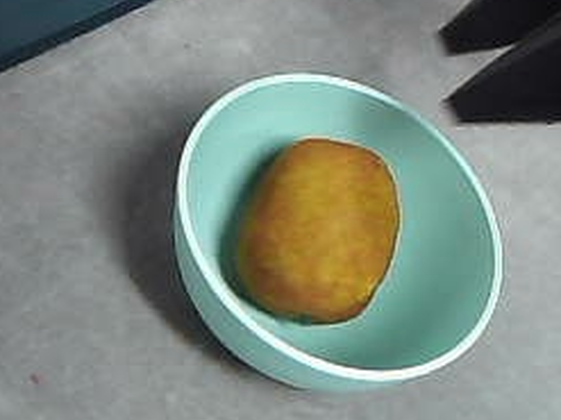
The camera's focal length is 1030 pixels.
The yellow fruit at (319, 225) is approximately 5.4 cm in width.
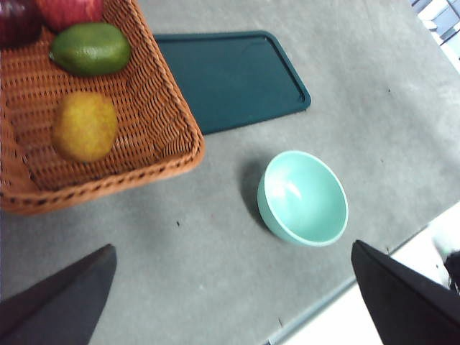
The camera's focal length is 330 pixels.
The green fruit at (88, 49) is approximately 5.5 cm in width.
